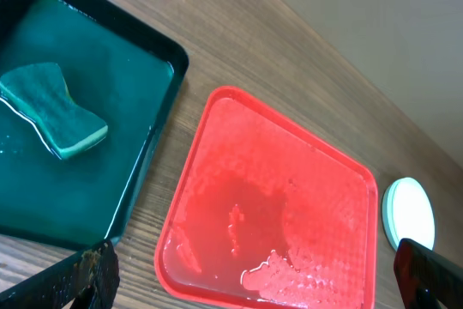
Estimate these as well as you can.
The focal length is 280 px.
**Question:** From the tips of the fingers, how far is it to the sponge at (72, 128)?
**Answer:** 10.6 inches

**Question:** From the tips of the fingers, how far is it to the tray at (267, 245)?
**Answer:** 13.1 inches

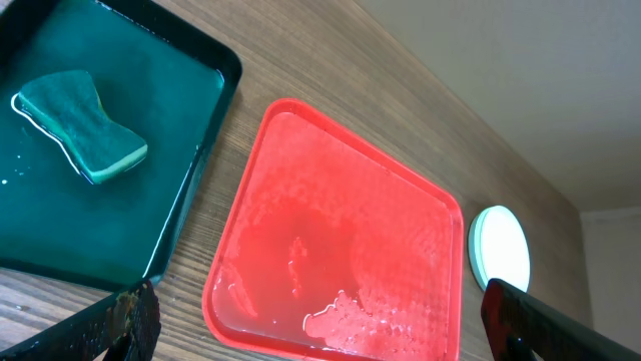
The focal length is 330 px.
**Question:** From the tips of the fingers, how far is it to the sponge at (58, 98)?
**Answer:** 11.6 inches

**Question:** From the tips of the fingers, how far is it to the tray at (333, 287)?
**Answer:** 13.0 inches

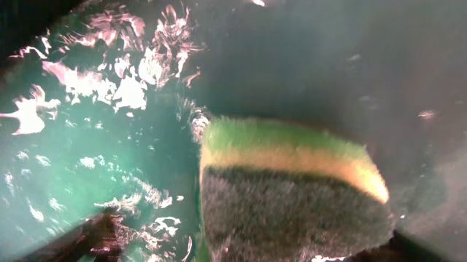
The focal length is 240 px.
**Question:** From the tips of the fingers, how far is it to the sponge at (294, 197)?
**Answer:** 1.5 inches

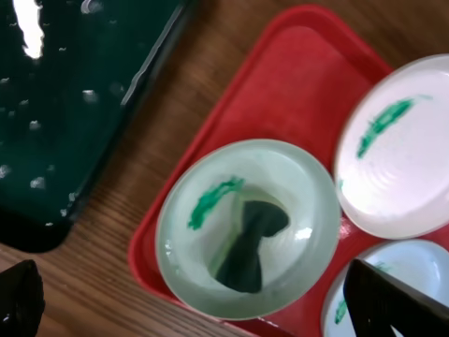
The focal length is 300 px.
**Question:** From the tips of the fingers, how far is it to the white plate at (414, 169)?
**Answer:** 13.2 inches

